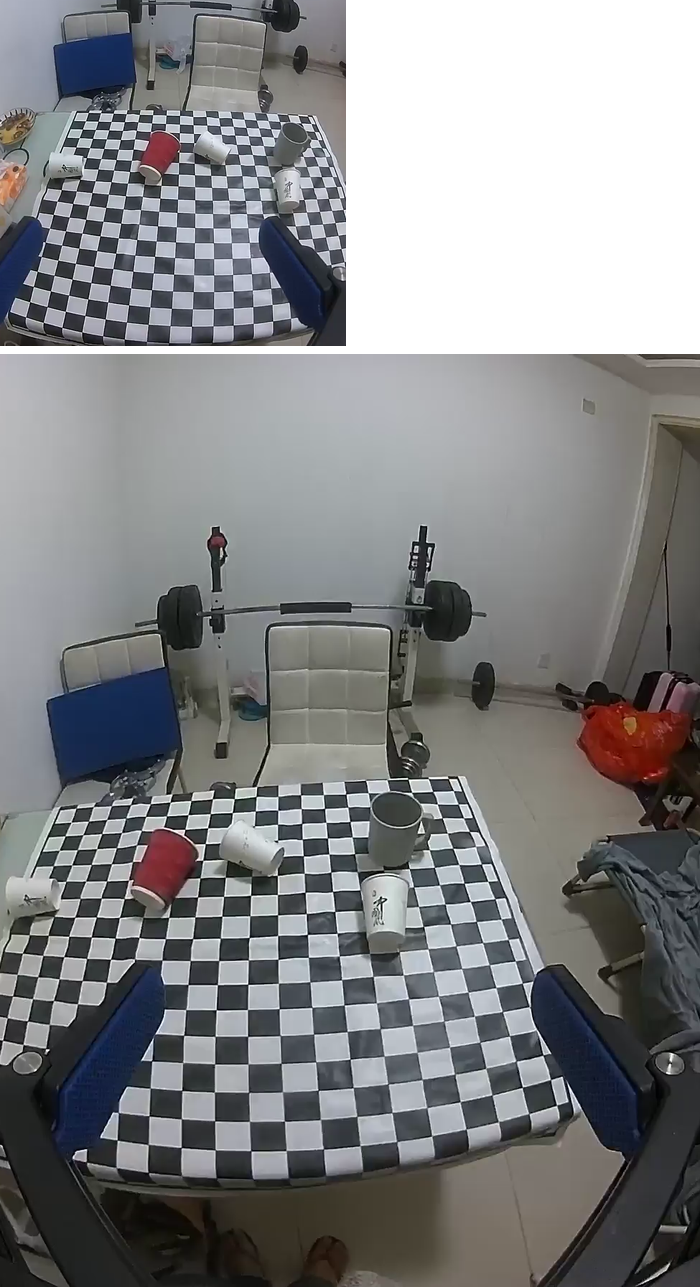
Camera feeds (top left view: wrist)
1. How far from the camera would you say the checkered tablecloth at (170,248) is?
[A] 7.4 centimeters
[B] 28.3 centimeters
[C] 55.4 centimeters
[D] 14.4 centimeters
C
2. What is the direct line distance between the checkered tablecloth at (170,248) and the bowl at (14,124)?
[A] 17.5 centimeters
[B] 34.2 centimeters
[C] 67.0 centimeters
C
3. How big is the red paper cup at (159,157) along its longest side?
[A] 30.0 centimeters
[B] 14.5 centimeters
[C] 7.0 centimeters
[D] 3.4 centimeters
B
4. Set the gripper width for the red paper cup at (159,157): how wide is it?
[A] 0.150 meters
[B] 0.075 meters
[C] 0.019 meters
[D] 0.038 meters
B
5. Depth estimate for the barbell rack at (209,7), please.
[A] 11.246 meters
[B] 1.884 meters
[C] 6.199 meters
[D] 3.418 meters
B
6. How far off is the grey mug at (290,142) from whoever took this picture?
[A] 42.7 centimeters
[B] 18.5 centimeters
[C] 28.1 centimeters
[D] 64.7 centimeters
D
